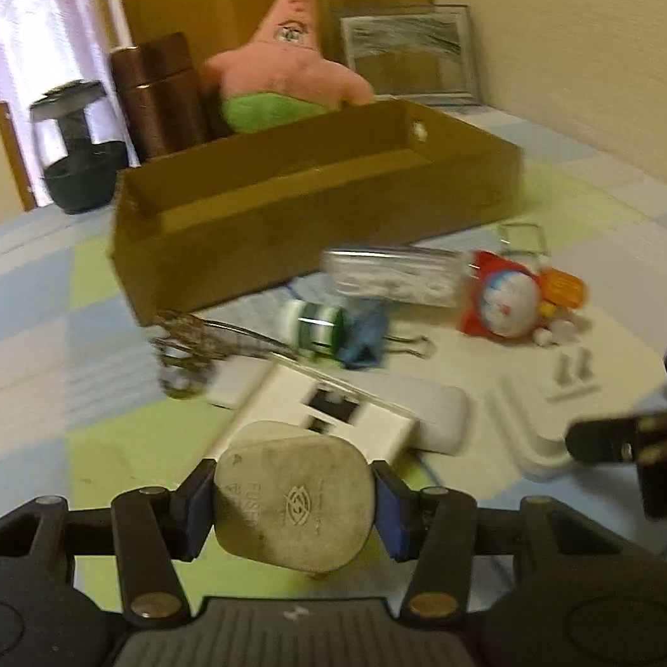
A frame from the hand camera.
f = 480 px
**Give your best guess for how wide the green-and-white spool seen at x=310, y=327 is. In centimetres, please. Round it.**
4 centimetres.

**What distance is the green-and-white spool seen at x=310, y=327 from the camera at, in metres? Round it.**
0.28 metres.

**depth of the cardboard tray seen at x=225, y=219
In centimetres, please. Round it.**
31 centimetres.

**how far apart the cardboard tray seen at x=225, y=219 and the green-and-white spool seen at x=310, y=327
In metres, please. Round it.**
0.10 metres.

